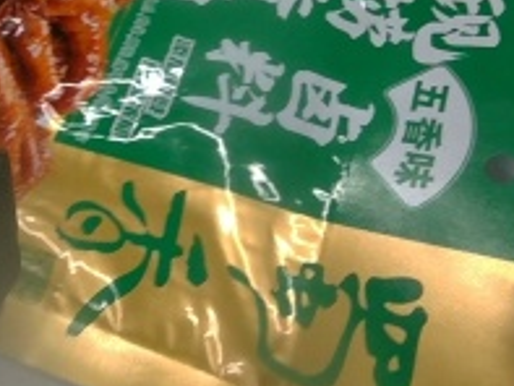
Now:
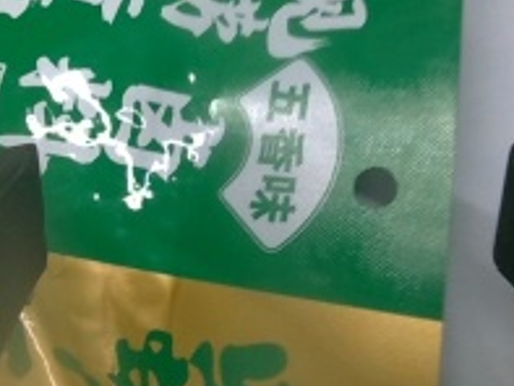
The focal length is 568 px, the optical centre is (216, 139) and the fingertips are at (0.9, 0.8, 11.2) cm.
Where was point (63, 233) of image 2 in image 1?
[239, 178]
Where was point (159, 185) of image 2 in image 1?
[317, 150]
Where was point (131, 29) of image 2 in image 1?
[300, 26]
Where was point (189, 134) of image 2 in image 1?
[343, 113]
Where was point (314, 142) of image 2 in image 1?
[451, 130]
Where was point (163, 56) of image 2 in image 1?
[325, 50]
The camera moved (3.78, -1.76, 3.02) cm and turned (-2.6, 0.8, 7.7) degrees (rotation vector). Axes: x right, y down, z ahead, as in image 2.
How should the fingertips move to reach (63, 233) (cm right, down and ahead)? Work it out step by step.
In image 1: (239, 178)
Lens distortion: small
Corrected for the turn = (239, 178) rotated by (2.6, -0.8, -7.7) degrees = (234, 149)
Disparity in x = 234 - 63 = 171 px
Pixels from centre = 234 - 216 = 18 px
Depth = (focal length * move right - pixels from centre * move ahead) / disparity = (568 * 3.78 - 18 * 3.02) / 171 = (2147.04 - 54.36) / 171 = 2092.68 / 171 = 12.2 cm
Right of the camera = (x - centre x) * depth / focal length = (63 - 216) * 12.2 / 568 = -3.3 cm
Down from the camera = (y - centre y) * depth / focal length = (233 - 139) * 12.2 / 568 = 2.0 cm
From the fingertips = (right, down, depth) - fingertips = (-3.3, 2.0, 12.2) - (0.9, 0.8, 11.2) = (-4.2, 1.2, 1.0) cm
Between the fingers? maybe
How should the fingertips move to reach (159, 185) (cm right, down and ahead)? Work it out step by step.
In image 1: (317, 150)
Lens distortion: small
Corrected for the turn = (317, 150) rotated by (2.6, -0.8, -7.7) degrees = (308, 111)
Disparity in x = 308 - 159 = 149 px
Pixels from centre = 308 - 216 = 92 px
Depth = (focal length * move right - pixels from centre * move ahead) / disparity = (568 * 3.78 - 92 * 3.02) / 149 = (2147.04 - 277.84) / 149 = 1869.2 / 149 = 12.5 cm
Right of the camera = (x - centre x) * depth / focal length = (159 - 216) * 12.5 / 568 = -1.3 cm
Down from the camera = (y - centre y) * depth / focal length = (185 - 139) * 12.5 / 568 = 1.0 cm
From the fingertips = (right, down, depth) - fingertips = (-1.3, 1.0, 12.5) - (0.9, 0.8, 11.2) = (-2.2, 0.2, 1.3) cm
Between the fingers? maybe
